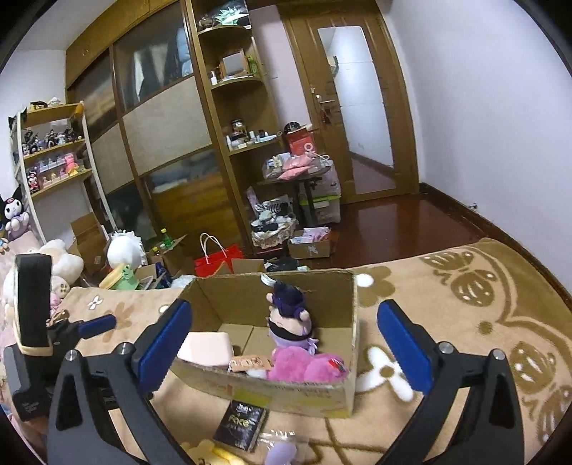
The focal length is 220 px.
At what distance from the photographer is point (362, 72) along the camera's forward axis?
141.3 centimetres

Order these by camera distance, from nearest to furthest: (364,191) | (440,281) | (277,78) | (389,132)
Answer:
(440,281), (277,78), (389,132), (364,191)

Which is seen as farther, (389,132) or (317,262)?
(389,132)

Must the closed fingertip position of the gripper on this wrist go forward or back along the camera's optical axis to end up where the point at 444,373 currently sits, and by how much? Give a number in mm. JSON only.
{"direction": "back", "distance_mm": 80}

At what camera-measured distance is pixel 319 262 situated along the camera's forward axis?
1284 millimetres

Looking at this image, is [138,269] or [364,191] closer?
[138,269]

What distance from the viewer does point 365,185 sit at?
6.240 ft

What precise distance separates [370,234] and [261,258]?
749mm

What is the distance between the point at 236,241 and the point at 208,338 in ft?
4.200

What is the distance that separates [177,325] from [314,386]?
112mm

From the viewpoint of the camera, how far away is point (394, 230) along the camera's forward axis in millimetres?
1401

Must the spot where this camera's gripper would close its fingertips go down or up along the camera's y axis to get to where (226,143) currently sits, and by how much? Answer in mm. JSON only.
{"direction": "up", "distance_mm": 591}

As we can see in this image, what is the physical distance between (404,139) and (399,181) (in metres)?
0.400

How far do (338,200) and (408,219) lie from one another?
1.880ft

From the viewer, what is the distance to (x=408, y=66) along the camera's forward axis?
4.105 ft

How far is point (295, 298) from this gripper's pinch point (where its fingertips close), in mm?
125

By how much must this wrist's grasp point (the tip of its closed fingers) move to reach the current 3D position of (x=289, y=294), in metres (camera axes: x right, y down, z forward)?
(0.003, 0.029, 0.121)

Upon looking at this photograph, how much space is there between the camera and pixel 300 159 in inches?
44.18

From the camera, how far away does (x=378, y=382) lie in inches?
8.12

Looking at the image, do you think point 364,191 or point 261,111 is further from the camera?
point 364,191

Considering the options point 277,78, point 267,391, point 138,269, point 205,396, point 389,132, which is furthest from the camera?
point 389,132

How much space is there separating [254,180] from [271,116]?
467 mm

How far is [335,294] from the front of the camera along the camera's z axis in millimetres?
269

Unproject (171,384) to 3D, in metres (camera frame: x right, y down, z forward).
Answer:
(-0.181, 0.233, 0.258)

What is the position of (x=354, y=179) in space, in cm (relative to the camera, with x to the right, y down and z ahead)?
(60.7, -51.1, 183.7)

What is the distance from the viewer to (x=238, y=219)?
140.0 centimetres

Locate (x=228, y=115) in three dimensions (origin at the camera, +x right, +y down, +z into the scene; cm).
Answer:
(-37.3, -80.3, 126.3)
